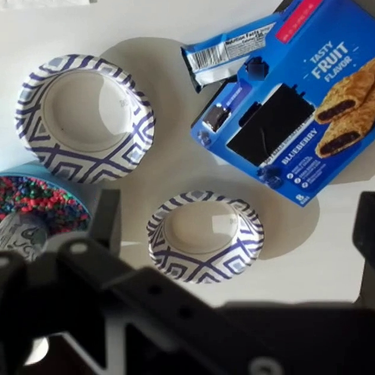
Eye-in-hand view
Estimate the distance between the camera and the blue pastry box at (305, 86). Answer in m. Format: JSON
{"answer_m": 0.430}
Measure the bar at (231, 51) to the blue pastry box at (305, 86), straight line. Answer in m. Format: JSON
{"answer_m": 0.081}
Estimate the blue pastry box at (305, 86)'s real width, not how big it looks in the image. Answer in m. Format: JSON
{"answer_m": 0.196}
